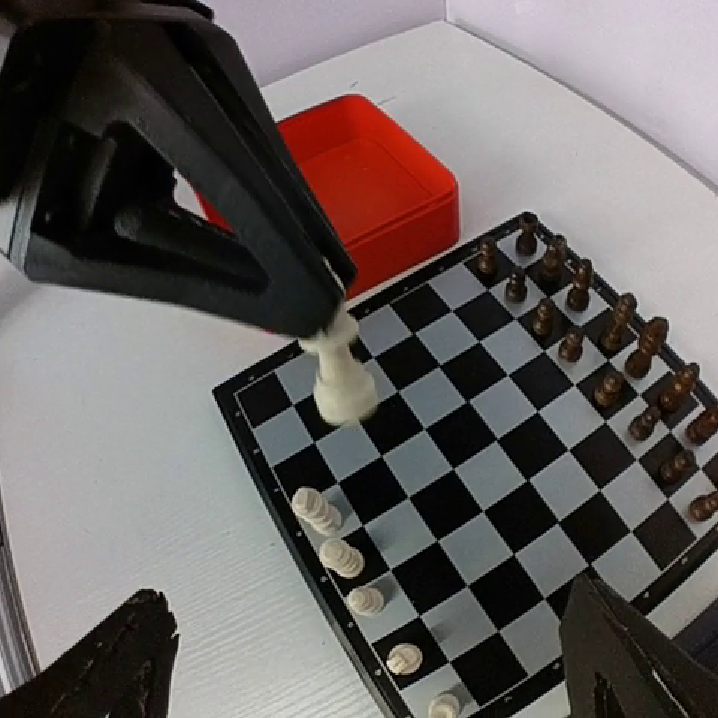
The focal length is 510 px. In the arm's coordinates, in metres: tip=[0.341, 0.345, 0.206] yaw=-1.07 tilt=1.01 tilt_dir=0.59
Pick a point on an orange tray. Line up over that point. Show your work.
Orange tray: at (386, 193)
Spot straight below the gripper: (421, 631)
Gap right in the image ~ -0.010 m
Gap up in the image ~ 0.357 m
Image right, in the arm's axes = (cos(yaw), sin(yaw)) = (cos(-1.07), sin(-1.07)) = (0.480, -0.877)
Image up, in the arm's axes = (-sin(yaw), cos(yaw)) = (0.877, 0.480)
Move = gap right * image right + gap up * image up = -0.010 * (0.480, -0.877) + 0.357 * (0.877, 0.480) = (0.308, 0.180) m
Target = tip + move = (0.341, 0.345) + (0.308, 0.180) = (0.649, 0.525) m
Length of the move = sqrt(0.308**2 + 0.180**2) = 0.357 m
Lined up to begin with (within 0.02 m)? 0.357 >= 0.02, so no
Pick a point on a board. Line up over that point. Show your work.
Board: at (489, 486)
Spot straight below the gripper: (421, 631)
Gap right in the image ~ 0.044 m
Gap up in the image ~ 0.083 m
Image right, in the arm's axes = (cos(yaw), sin(yaw)) = (cos(-1.07), sin(-1.07)) = (0.480, -0.877)
Image up, in the arm's axes = (-sin(yaw), cos(yaw)) = (0.877, 0.480)
Move = gap right * image right + gap up * image up = 0.044 * (0.480, -0.877) + 0.083 * (0.877, 0.480) = (0.094, 0.001) m
Target = tip + move = (0.341, 0.345) + (0.094, 0.001) = (0.435, 0.346) m
Length of the move = sqrt(0.094**2 + 0.001**2) = 0.094 m
Lined up to begin with (within 0.02 m)? 0.094 >= 0.02, so no
